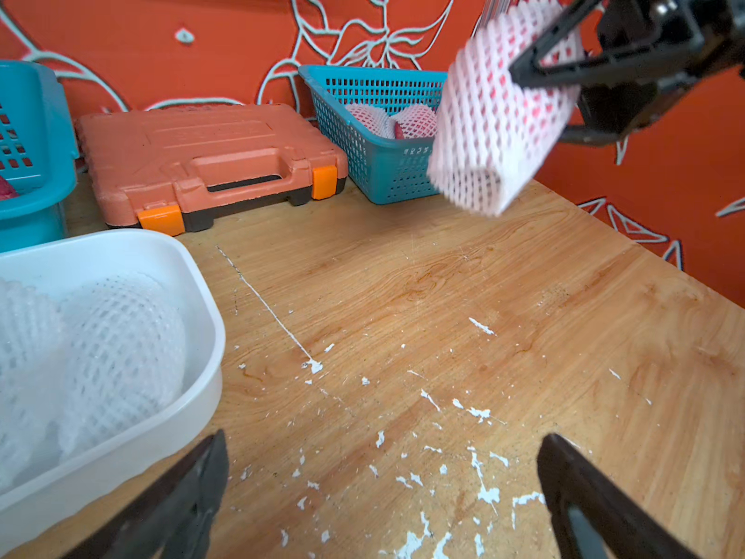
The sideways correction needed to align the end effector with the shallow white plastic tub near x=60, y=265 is 234 mm left.
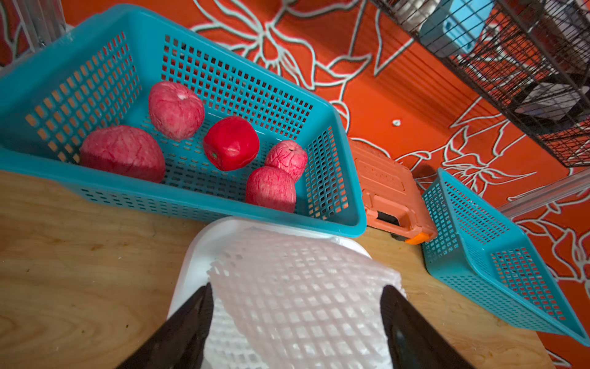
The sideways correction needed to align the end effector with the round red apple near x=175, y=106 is 158 mm left.
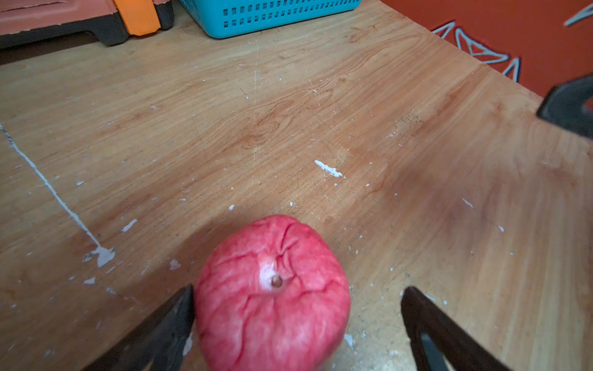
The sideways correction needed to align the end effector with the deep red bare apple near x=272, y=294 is 11 mm left.
